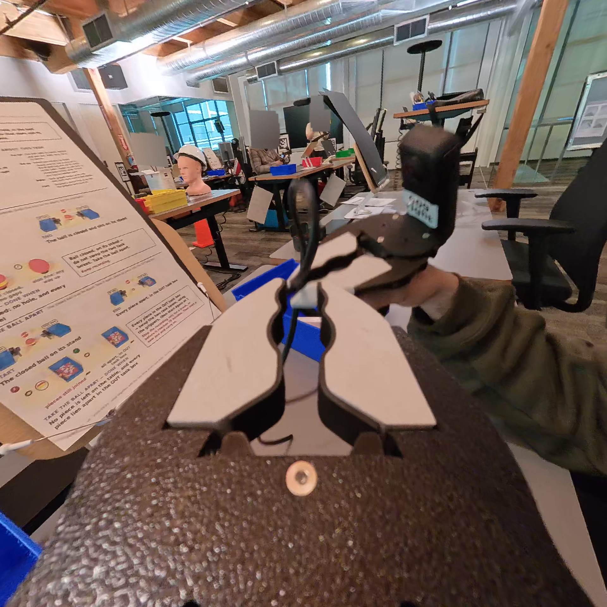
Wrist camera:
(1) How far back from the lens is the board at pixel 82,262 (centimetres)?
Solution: 36
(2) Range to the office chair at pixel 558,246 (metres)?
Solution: 1.02
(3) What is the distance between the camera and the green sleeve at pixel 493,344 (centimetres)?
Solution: 29
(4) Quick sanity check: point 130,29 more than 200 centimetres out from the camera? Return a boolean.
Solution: true
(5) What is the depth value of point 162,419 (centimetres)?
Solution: 6
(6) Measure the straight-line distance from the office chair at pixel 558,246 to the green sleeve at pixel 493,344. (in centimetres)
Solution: 113
